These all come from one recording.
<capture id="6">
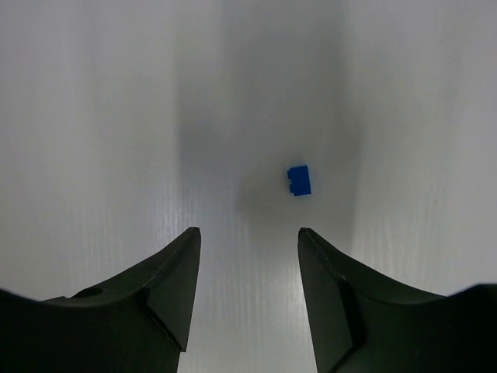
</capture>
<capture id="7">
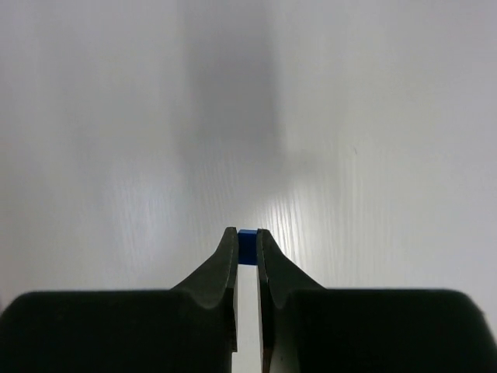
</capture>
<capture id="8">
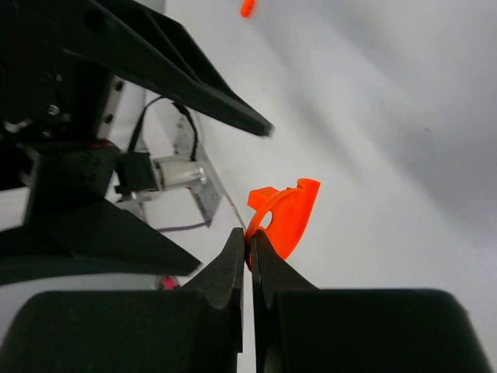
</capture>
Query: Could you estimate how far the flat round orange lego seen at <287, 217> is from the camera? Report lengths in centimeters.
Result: 15.6 cm
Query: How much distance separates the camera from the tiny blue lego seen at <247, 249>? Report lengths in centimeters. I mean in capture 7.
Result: 13.6 cm
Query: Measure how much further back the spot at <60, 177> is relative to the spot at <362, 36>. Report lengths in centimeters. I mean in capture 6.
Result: 3.4 cm
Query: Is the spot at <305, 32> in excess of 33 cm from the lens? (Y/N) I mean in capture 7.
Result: N
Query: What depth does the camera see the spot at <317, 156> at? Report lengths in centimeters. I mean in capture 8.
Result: 32.8 cm
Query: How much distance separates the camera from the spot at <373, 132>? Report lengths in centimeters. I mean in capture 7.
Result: 23.7 cm
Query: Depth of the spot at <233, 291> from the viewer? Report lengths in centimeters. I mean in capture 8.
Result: 7.5 cm
